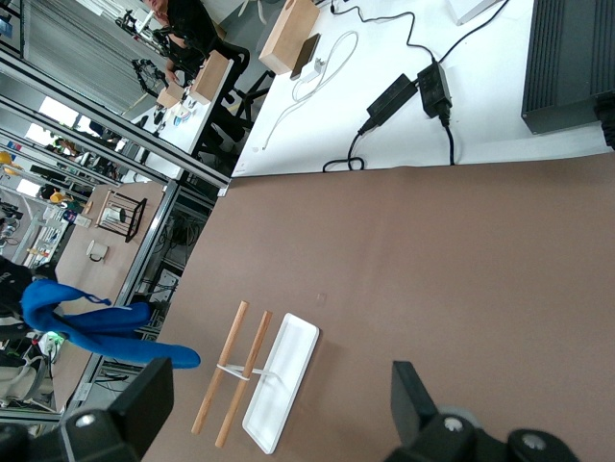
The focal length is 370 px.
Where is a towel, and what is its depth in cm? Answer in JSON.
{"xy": [91, 322], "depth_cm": 47.8}
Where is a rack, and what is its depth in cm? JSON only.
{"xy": [247, 372], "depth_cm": 63.6}
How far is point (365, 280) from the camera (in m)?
0.666
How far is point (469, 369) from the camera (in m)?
0.478
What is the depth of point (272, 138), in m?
1.177
